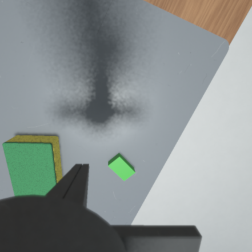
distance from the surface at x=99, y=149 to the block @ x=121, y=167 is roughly 1.9 inches
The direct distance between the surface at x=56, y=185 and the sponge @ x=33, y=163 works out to 6.1 inches.
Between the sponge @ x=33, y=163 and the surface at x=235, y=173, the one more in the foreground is the sponge @ x=33, y=163.
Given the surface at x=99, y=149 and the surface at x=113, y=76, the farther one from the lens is the surface at x=99, y=149.
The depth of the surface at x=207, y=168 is 47.4 inches.
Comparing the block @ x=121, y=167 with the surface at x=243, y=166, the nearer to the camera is the block @ x=121, y=167.
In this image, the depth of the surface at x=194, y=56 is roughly 8.6 inches.
